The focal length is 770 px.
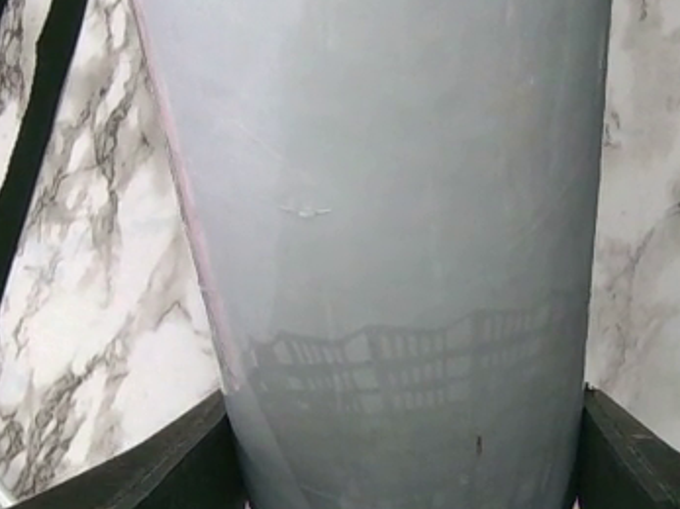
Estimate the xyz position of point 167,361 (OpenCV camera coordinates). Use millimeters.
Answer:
(-80, 51, 374)

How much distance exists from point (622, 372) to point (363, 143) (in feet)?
0.86

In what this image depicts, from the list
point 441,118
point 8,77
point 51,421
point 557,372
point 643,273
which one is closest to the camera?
point 441,118

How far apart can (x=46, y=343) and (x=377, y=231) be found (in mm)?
339

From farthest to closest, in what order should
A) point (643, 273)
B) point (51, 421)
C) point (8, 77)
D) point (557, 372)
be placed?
point (8, 77), point (51, 421), point (643, 273), point (557, 372)

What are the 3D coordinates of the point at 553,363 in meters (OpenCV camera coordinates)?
(0.031, 0.016, 0.107)

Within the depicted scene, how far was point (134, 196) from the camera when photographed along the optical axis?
395 mm

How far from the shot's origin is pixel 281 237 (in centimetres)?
9.6

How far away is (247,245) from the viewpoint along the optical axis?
3.89 inches

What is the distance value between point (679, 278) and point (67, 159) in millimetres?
301

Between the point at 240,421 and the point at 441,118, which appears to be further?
the point at 240,421

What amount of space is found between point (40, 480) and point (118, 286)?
0.327 feet

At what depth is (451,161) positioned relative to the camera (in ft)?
0.29

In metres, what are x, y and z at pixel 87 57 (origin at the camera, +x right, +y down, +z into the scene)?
(-0.126, -0.099, 0.417)

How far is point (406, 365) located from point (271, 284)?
20mm

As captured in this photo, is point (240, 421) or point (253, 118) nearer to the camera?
point (253, 118)

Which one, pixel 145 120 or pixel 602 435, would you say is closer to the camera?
pixel 602 435

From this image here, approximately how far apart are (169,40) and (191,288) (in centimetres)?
29.1

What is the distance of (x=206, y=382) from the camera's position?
0.37 meters

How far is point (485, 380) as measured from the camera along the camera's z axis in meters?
0.10

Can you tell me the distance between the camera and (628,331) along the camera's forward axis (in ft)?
1.04

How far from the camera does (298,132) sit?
0.09m

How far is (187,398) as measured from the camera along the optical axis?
1.205ft
